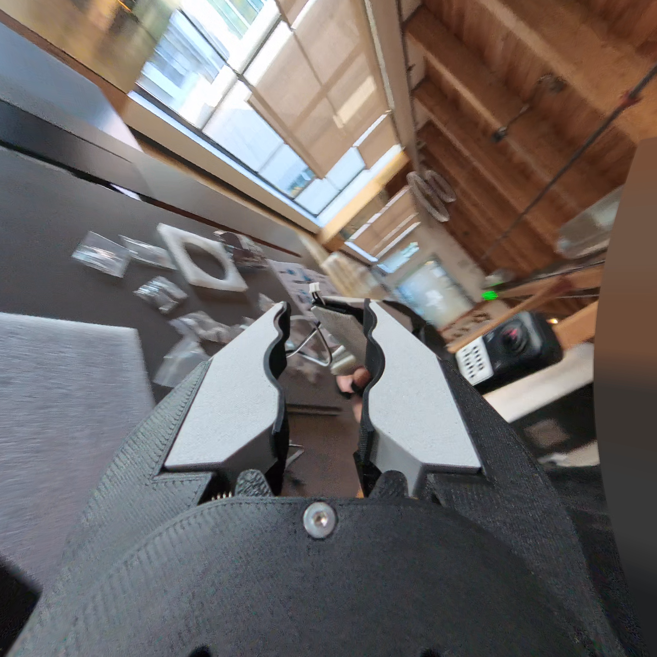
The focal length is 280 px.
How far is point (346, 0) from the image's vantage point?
122.48 inches

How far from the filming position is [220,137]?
12.405ft

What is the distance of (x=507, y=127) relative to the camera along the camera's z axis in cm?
330.9

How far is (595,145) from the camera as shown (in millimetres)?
2825

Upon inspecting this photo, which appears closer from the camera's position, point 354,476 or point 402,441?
point 402,441

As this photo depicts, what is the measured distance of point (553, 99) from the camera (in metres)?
2.86

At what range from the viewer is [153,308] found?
34.1 centimetres

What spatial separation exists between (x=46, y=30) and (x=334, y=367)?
313.9 centimetres

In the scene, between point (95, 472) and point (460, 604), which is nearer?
point (460, 604)

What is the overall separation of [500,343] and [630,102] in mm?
2609

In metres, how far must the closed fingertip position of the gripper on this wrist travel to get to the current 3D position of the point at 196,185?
0.70

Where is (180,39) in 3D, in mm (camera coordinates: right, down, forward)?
(-1468, -2869, 2740)

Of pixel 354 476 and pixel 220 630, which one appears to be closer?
pixel 220 630

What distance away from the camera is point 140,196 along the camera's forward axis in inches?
18.67

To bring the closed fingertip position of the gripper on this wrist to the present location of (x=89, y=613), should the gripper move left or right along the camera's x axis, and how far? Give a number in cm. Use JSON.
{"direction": "left", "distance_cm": 3.5}

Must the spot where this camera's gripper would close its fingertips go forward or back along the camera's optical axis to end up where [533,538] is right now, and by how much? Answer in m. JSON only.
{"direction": "back", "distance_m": 0.102}

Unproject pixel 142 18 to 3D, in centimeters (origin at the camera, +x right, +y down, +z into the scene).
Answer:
(-136.5, -227.2, 201.9)

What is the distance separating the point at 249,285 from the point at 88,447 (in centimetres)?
39.7

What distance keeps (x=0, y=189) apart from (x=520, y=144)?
4.48 m

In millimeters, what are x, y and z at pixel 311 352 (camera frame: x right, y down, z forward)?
(-36, 51, 579)

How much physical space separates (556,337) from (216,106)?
451.1cm

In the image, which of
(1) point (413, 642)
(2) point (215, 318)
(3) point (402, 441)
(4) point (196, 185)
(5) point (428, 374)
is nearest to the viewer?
(1) point (413, 642)

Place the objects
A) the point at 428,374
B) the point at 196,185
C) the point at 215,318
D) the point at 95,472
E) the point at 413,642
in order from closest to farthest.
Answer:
the point at 413,642, the point at 428,374, the point at 95,472, the point at 215,318, the point at 196,185

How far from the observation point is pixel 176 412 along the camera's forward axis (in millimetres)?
76

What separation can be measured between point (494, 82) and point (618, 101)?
1.80 m

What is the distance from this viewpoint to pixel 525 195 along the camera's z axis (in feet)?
13.98

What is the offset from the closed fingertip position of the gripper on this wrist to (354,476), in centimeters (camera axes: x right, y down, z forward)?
(4.2, 24.8, 28.1)
